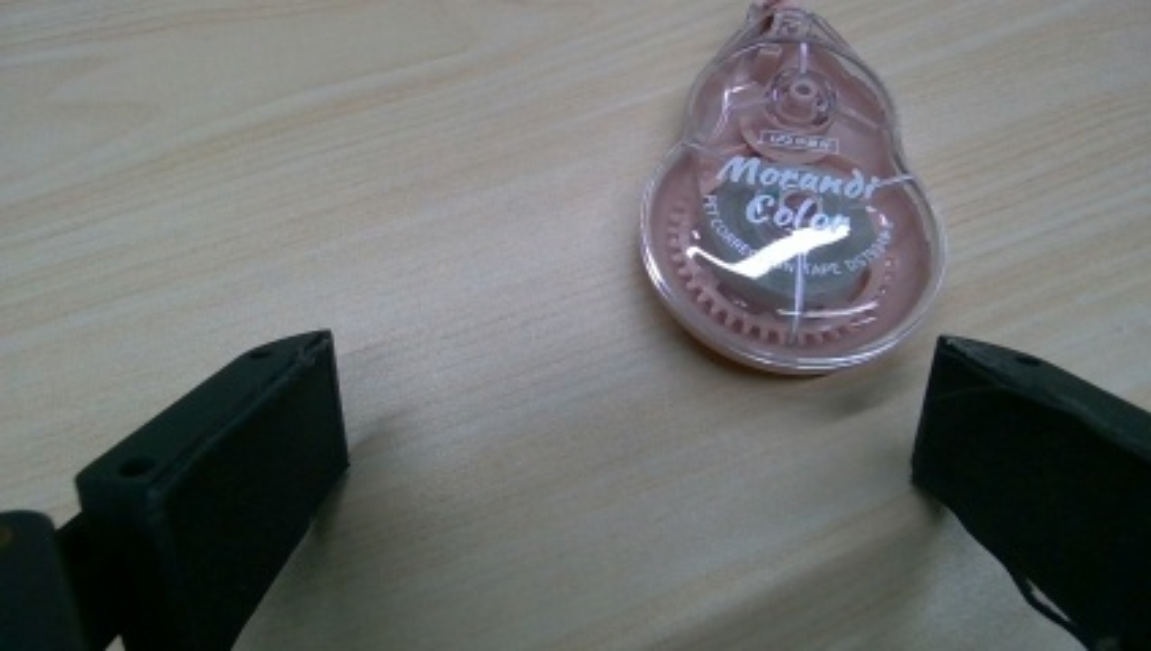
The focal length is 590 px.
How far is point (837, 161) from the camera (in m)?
0.106
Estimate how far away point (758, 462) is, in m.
0.097
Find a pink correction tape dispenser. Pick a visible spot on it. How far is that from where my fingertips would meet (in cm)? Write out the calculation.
Where the fingertips would meet: pixel (626, 365), depth ≈ 11.4 cm
Pink correction tape dispenser: pixel (794, 237), depth ≈ 9.9 cm
Ahead = object depth - fingertip depth = 9.9 - 11.4 = -1.5 cm
Right of the fingertips ≈ 2.7 cm
Down from the fingertips ≈ -2.2 cm
Total distance = sqrt(ahead^2 + right^2 + down^2) = sqrt((-1.5)^2 + 2.7^2 + (-2.2)^2) = 3.8 cm
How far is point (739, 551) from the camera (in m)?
0.091
